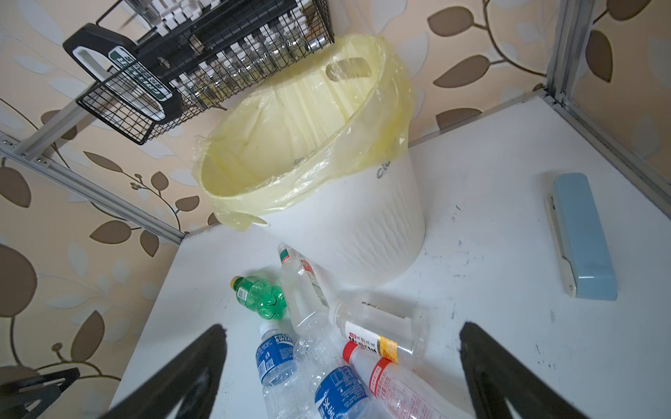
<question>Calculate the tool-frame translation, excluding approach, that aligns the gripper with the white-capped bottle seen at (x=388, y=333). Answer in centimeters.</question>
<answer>Right: 6.3 cm, down: 20.8 cm.</answer>
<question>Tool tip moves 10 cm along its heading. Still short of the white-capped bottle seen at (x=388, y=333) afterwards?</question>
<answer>Yes.</answer>
